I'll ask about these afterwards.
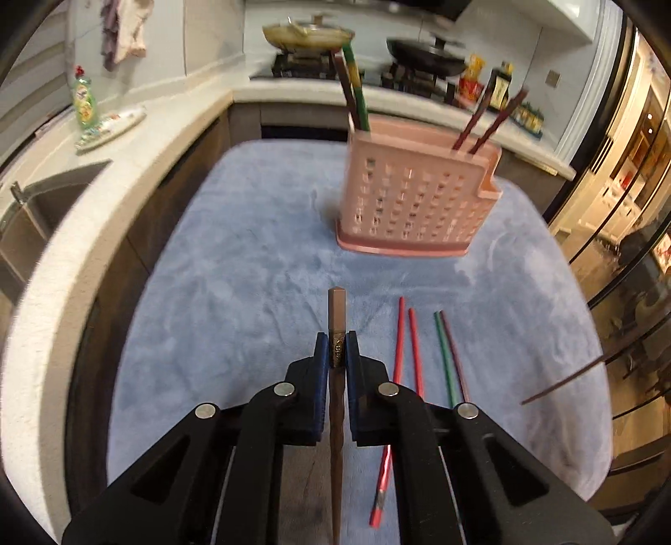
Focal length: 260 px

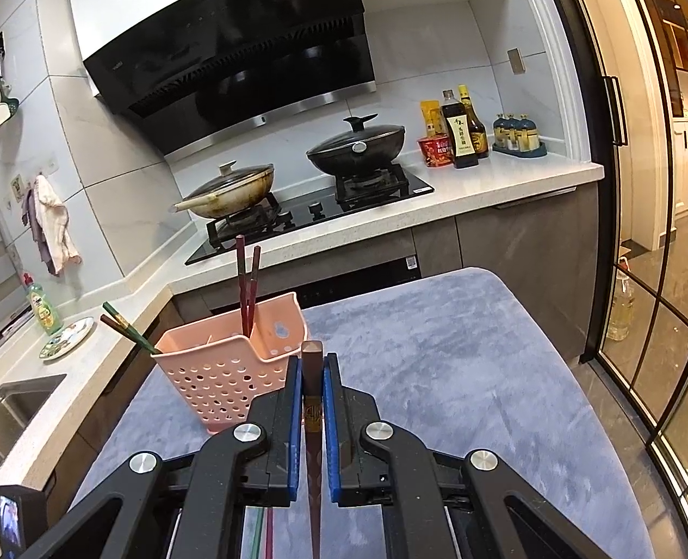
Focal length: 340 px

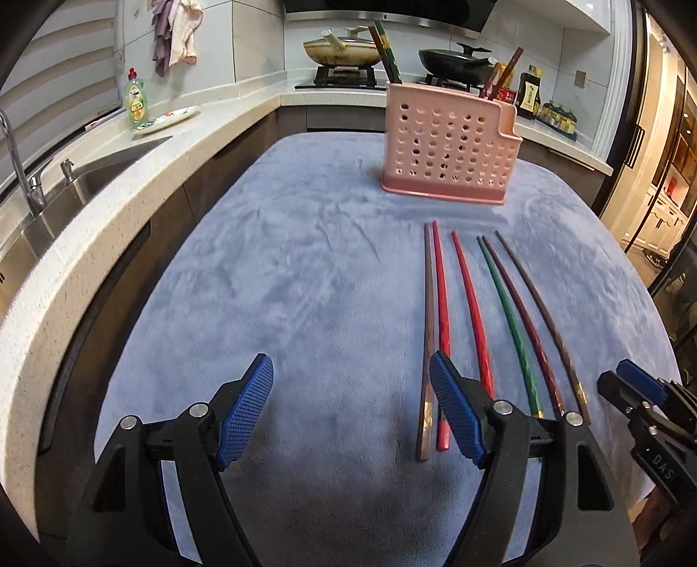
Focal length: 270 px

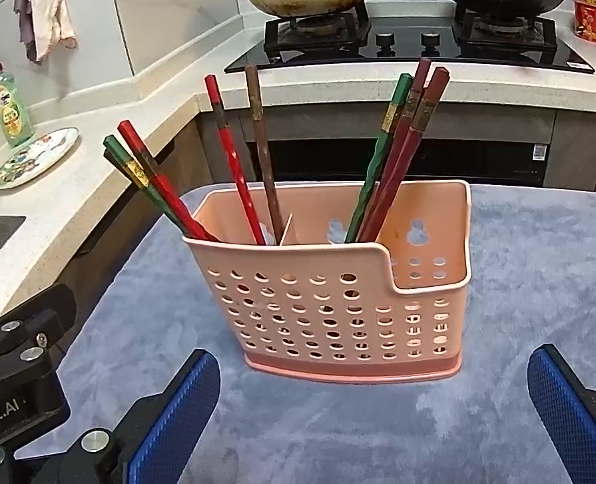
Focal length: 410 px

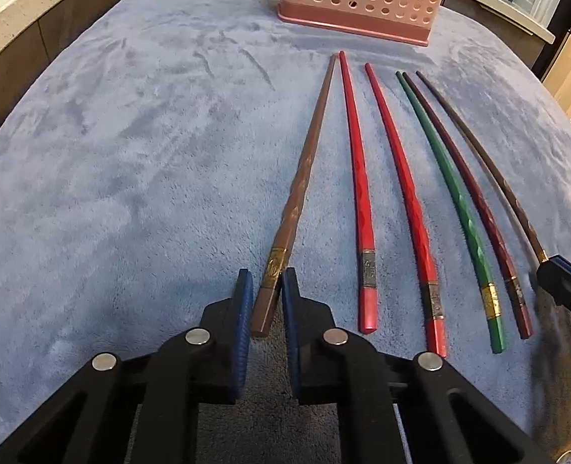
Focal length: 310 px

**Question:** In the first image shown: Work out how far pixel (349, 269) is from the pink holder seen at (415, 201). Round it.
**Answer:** 4 in.

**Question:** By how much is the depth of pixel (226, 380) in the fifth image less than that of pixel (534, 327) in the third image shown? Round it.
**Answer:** 5 in.

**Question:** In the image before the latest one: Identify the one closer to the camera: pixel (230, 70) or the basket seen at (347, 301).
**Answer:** The basket seen at (347, 301).

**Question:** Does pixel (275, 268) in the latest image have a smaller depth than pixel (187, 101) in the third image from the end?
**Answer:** Yes.

